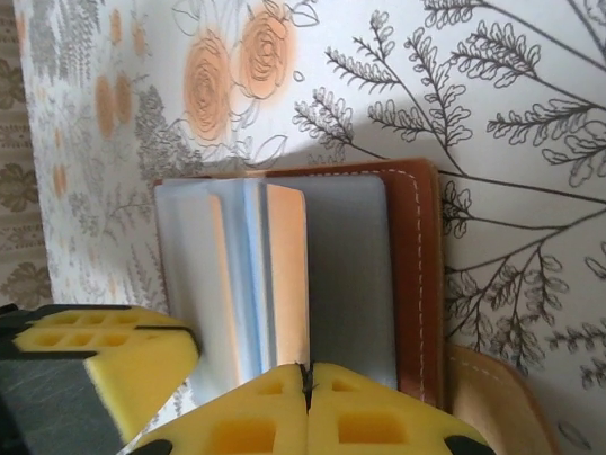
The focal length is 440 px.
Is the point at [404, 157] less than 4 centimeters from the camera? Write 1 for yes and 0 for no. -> 0
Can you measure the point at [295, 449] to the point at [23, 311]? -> 17.3 centimeters
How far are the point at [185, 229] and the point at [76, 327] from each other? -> 5.8 centimeters
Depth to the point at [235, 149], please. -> 15.9 centimeters
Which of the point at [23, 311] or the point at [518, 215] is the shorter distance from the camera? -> the point at [518, 215]
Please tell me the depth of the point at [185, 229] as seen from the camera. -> 17.7 centimeters
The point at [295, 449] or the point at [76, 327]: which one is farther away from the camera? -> the point at [76, 327]
